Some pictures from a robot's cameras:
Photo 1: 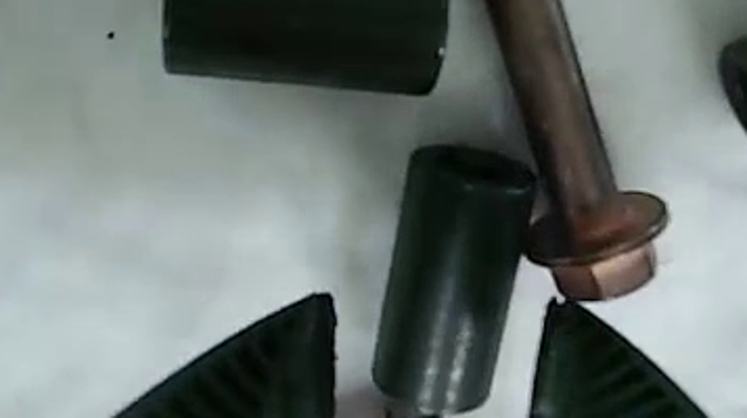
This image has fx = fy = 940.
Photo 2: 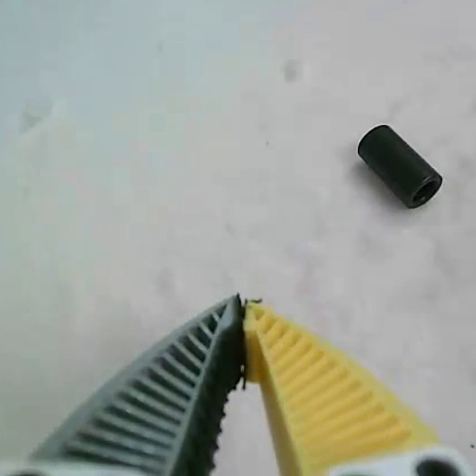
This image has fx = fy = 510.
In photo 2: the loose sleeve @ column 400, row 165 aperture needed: 0.017 m
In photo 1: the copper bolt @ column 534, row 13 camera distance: 0.124 m
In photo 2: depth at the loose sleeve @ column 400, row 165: 0.203 m
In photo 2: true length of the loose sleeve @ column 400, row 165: 0.037 m
